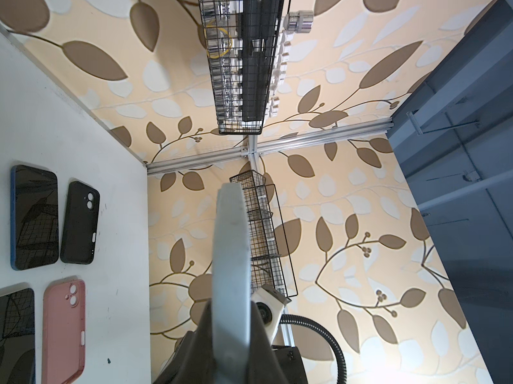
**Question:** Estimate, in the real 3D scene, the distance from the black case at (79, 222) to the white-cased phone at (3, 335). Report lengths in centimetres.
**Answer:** 19.3 cm

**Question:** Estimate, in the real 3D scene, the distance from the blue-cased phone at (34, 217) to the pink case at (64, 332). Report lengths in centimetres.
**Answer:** 18.5 cm

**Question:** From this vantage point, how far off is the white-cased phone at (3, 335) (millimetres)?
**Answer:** 273 mm

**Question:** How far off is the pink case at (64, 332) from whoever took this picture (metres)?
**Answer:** 0.359 m

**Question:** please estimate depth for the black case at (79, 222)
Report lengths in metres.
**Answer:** 0.429 m

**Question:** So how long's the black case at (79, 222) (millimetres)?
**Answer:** 153 mm

